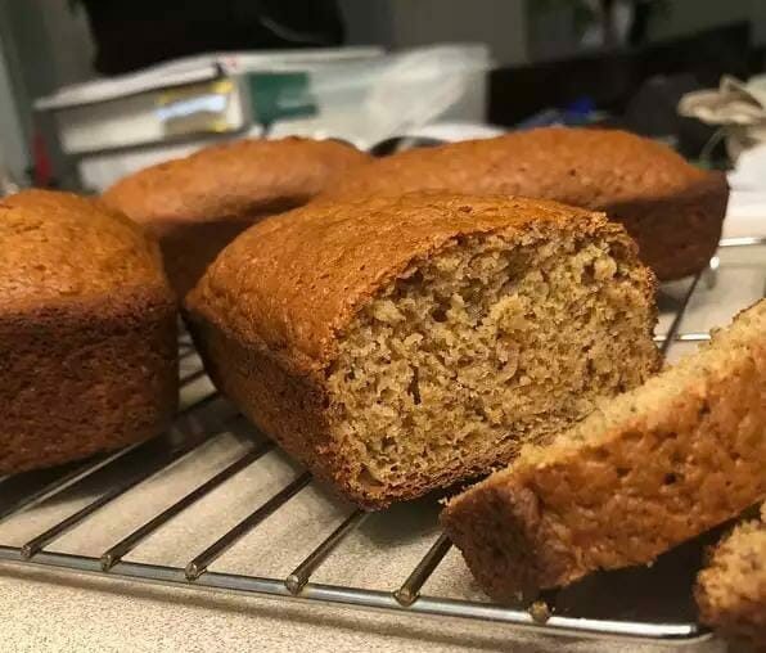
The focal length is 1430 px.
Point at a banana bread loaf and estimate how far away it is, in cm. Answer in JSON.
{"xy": [422, 333], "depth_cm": 32.5}
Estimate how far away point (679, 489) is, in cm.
27.5
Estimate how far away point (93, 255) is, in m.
0.374
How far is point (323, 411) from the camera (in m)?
0.320
